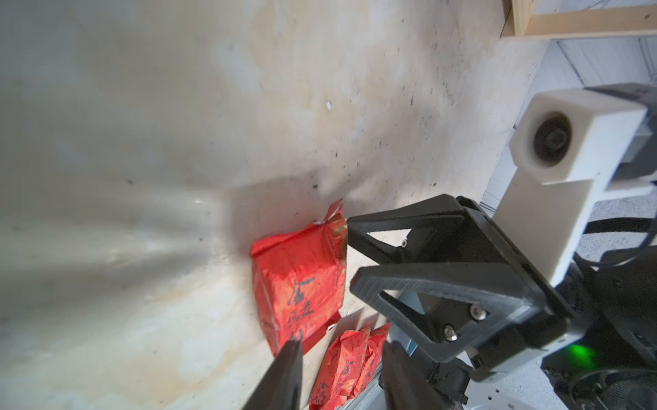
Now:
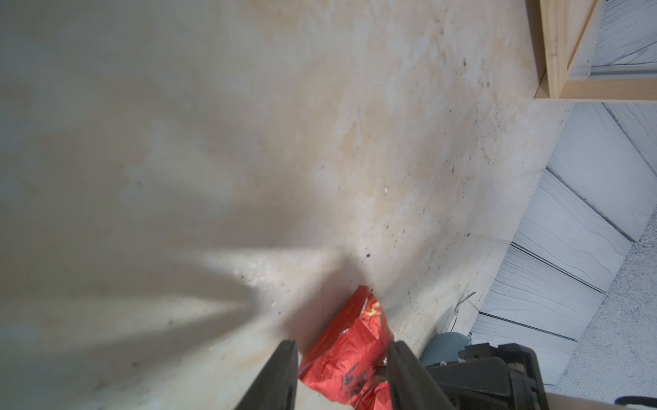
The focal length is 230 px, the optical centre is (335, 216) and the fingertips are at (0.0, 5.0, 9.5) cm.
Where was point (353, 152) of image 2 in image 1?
[274, 38]
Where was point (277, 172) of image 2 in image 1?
[158, 37]
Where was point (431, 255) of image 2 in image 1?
[394, 200]
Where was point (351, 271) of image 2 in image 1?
[295, 201]
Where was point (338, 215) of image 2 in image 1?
[265, 123]
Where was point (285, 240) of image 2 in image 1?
[193, 141]
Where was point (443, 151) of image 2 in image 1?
[398, 73]
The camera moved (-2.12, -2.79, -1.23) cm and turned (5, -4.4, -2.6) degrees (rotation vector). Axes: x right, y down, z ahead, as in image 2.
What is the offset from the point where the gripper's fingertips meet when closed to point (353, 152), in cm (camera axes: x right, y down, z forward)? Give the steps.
In image 1: (274, 38)
Lens distortion: small
With the camera's turn undone = (274, 38) rotated by (-5, 4.4, 2.6) degrees = (303, 69)
Disparity in y = 69 - 152 = -83 px
Pixels from centre = 69 - 216 = -147 px
Depth = (focal length · move down - pixels from centre · move ahead) / disparity = (230 · (-2.79) - (-147) · (-1.23)) / (-83) = (-641.7 - 180.81) / (-83) = -822.51 / (-83) = 9.9 cm
Right of the camera ≈ 0.8 cm
Down from the camera ≈ -2.6 cm
Offset = (right, down, depth) - fingertips = (0.8, -2.6, 9.9) - (0.0, 5.0, 9.5) = (0.8, -7.6, 0.4) cm
Is that point where the fingertips would close? no
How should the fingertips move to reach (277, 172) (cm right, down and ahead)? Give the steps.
In image 1: (158, 37)
Lens distortion: small
With the camera's turn undone = (158, 37) rotated by (-5, 4.4, 2.6) degrees = (201, 69)
Disparity in y = 69 - 172 = -103 px
Pixels from centre = 69 - 216 = -147 px
Depth = (focal length · move down - pixels from centre · move ahead) / disparity = (230 · (-2.79) - (-147) · (-1.23)) / (-103) = (-641.7 - 180.81) / (-103) = -822.51 / (-103) = 8.0 cm
Right of the camera = (x - centre x) · depth / focal length = (277 - 335) · 8.0 / 230 = -2.0 cm
Down from the camera = (y - centre y) · depth / focal length = (172 - 216) · 8.0 / 230 = -1.5 cm
Offset = (right, down, depth) - fingertips = (-2.0, -1.5, 8.0) - (0.0, 5.0, 9.5) = (-2.0, -6.5, -1.5) cm
Is that point where the fingertips would close? no
